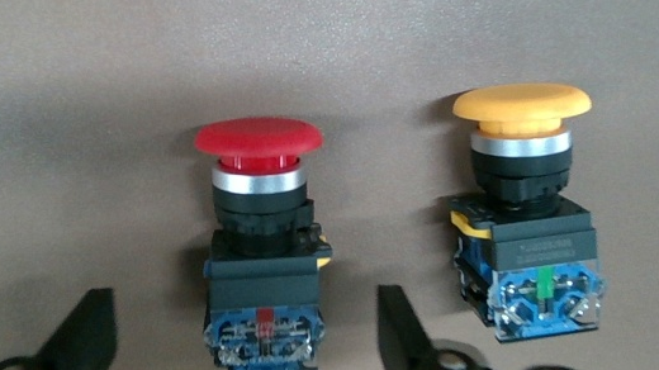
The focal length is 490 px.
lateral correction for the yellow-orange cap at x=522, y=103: Right.
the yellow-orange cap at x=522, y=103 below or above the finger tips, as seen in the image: Above.
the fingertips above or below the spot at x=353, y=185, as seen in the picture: Below.
